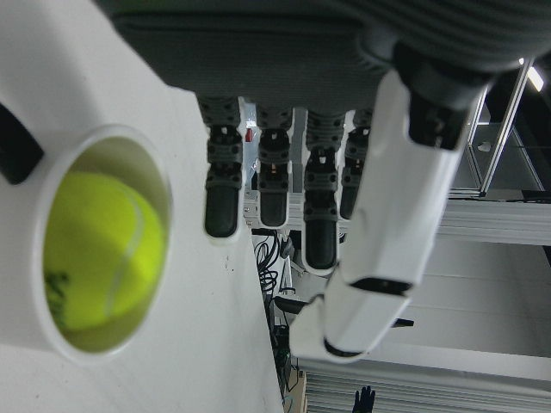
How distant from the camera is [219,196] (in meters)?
0.196

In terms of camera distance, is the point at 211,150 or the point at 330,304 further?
the point at 211,150

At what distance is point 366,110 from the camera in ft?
0.490

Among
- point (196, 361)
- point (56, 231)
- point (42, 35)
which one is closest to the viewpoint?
point (56, 231)

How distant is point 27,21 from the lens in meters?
0.224

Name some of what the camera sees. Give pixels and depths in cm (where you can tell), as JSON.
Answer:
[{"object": "ball", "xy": [95, 250], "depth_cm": 17.8}, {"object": "cup", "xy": [108, 134]}]

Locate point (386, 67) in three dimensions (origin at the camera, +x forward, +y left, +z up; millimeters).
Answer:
(84, -23, 29)

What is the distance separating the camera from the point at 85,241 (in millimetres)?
175

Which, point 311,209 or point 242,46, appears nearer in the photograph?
point 242,46

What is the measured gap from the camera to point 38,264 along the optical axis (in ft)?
0.491

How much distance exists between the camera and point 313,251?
0.709 feet

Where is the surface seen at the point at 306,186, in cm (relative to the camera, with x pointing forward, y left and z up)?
(21.3, -1.6, 1.1)

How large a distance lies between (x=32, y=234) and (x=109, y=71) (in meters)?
0.193

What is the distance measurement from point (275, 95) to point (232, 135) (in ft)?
0.309

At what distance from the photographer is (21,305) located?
0.150 meters

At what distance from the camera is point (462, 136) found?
7.2 centimetres

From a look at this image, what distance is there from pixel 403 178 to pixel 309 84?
0.033 meters

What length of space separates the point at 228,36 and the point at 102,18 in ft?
0.847
